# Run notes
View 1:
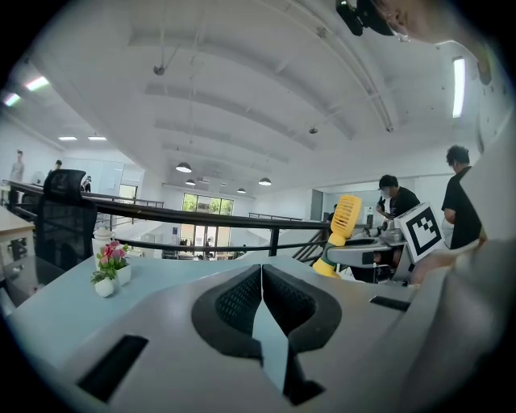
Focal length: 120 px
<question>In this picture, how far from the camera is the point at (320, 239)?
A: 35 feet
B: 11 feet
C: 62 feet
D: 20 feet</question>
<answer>B</answer>
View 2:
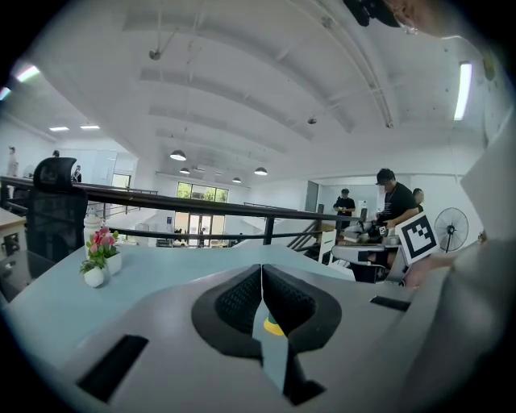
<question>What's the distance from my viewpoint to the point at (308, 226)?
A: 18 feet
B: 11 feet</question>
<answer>B</answer>
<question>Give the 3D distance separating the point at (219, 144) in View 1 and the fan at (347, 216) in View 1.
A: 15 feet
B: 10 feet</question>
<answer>A</answer>
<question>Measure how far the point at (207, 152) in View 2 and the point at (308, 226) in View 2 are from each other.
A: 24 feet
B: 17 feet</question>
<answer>B</answer>
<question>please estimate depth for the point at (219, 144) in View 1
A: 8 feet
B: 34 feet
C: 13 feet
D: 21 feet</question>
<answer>C</answer>
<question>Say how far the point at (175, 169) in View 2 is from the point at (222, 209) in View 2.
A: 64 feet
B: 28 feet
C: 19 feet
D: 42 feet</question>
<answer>C</answer>
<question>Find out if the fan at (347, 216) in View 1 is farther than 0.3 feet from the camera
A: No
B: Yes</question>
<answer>B</answer>
